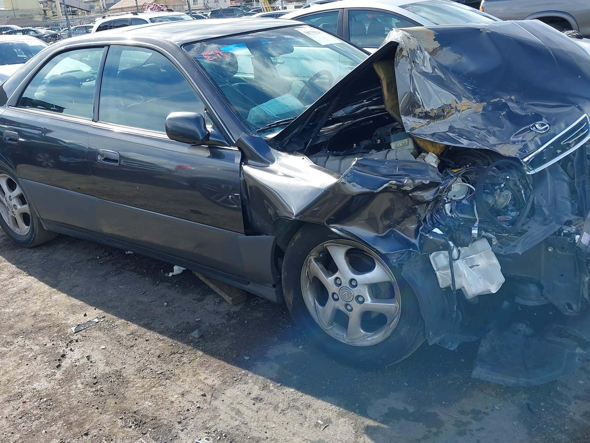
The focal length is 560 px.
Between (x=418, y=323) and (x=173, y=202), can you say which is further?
(x=173, y=202)

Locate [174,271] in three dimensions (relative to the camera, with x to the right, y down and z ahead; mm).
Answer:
(-924, 383, 4288)

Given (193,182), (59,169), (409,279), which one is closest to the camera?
(409,279)

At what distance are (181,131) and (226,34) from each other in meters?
1.00

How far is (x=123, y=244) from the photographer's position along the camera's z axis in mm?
3989

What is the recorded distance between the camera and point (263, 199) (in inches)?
118

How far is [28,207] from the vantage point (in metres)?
4.67

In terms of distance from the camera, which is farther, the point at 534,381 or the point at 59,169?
the point at 59,169

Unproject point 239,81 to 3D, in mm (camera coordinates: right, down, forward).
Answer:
(-349, -875, 3470)

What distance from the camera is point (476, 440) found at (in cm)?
248

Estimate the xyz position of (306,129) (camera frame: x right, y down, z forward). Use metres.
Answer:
(0.07, -0.53, 3.22)

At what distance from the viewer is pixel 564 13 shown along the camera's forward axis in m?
10.2

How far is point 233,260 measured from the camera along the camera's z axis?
3299mm

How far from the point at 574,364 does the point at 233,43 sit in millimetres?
2725

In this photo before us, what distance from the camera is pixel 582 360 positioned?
2.87 metres

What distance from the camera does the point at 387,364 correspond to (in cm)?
284

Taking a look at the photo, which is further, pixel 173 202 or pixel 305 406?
pixel 173 202

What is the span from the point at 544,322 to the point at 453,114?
1177 millimetres

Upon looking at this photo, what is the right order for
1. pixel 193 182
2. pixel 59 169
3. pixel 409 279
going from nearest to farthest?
1. pixel 409 279
2. pixel 193 182
3. pixel 59 169

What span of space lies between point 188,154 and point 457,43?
5.39 ft

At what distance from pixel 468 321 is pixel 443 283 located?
0.29 meters

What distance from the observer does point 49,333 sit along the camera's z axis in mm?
3679

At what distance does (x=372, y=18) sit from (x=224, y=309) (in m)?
4.65
